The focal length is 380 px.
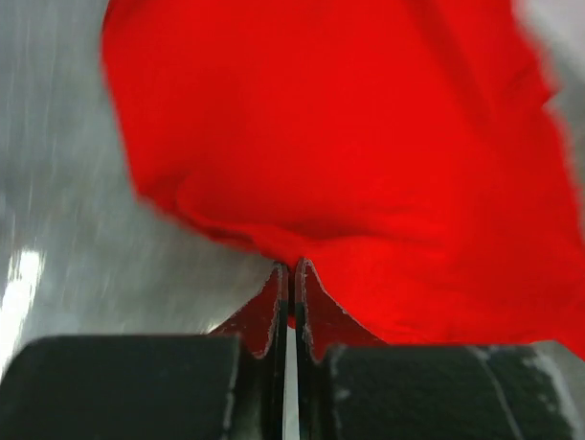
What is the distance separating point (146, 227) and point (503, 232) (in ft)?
1.07

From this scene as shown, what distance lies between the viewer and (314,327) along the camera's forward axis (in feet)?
0.27

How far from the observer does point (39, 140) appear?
0.762 feet

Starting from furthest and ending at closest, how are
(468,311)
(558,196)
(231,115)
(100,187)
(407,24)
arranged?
(558,196), (407,24), (468,311), (231,115), (100,187)

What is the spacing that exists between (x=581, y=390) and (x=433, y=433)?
0.62 meters

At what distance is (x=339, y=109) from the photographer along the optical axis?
309 mm

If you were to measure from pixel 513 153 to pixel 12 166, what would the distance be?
0.43 meters

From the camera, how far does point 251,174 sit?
10.34 inches

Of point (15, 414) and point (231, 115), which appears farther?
point (231, 115)

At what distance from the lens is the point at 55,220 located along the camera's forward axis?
0.757 ft

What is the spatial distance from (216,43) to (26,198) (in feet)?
0.54

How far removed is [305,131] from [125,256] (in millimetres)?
156

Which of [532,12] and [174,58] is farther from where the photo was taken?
[532,12]

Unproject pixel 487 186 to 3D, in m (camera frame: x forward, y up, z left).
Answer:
(0.368, 0.033, -0.194)

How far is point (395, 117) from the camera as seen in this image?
0.33m

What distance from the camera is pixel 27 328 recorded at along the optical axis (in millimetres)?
217

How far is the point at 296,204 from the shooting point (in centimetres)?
26.7

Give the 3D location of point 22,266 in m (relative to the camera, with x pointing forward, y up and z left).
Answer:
(0.220, -0.028, 0.159)

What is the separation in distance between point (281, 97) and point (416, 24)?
0.17 metres

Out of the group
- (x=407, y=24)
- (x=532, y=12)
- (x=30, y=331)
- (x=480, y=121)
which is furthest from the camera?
(x=532, y=12)

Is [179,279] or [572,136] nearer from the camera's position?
[179,279]

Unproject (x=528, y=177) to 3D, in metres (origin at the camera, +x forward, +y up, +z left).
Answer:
(0.395, 0.045, -0.253)

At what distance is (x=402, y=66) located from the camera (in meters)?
0.34
